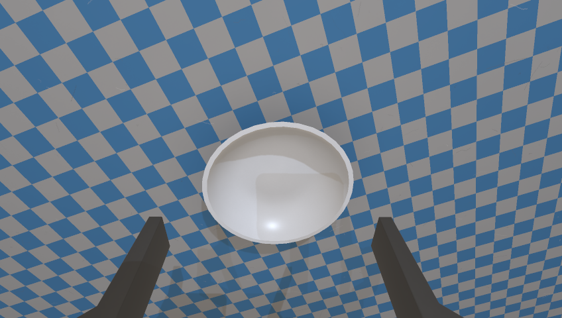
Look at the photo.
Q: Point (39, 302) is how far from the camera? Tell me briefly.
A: Somewhere near 10.5 inches.
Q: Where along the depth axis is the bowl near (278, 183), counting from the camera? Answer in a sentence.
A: The camera is 8.3 inches from the bowl near (278, 183).
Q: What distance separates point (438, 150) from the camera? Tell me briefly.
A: Maybe 8.2 inches.
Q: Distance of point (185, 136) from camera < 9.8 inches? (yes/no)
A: yes
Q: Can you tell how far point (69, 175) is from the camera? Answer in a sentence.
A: It's roughly 7.9 inches from the lens.
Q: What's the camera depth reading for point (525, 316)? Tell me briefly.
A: Around 13.3 inches.
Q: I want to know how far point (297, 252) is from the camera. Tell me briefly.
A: Estimated at 10.1 inches.
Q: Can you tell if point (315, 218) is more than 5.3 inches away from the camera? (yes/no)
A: yes
